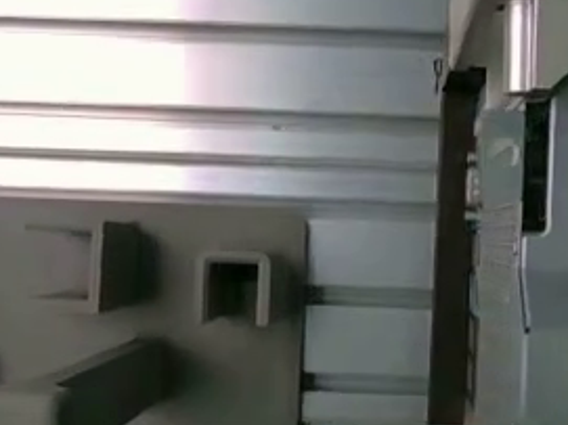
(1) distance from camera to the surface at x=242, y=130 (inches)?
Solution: 15.4 in or so.
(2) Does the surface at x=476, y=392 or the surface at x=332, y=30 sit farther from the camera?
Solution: The surface at x=332, y=30.
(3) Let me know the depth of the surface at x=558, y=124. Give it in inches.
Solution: 8.7 in or so.
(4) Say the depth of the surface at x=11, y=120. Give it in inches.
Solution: 15.9 in, roughly.
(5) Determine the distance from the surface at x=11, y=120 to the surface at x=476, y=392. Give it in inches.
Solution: It's about 9.7 in.
